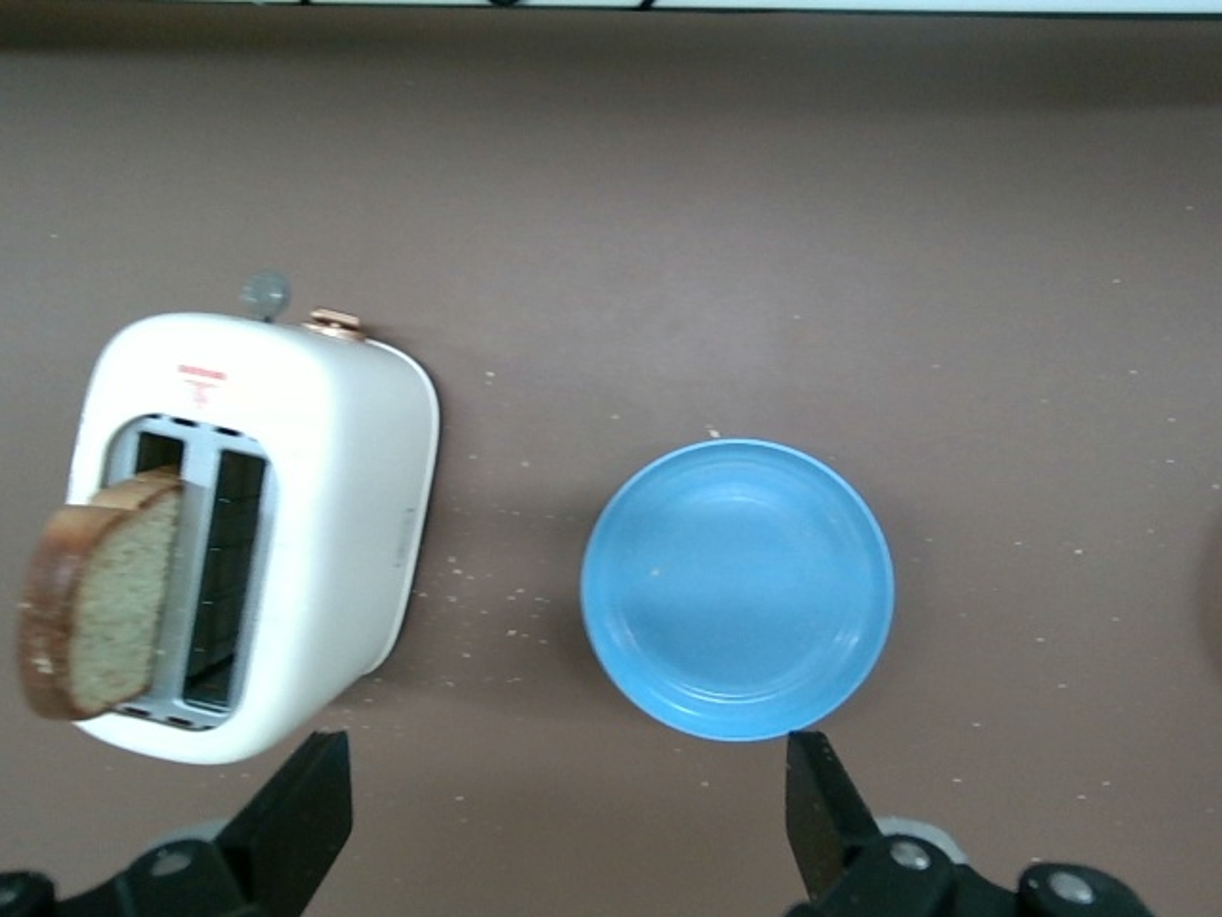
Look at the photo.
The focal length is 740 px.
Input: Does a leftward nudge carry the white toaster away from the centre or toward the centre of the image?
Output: away from the centre
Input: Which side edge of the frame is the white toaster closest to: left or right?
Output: left
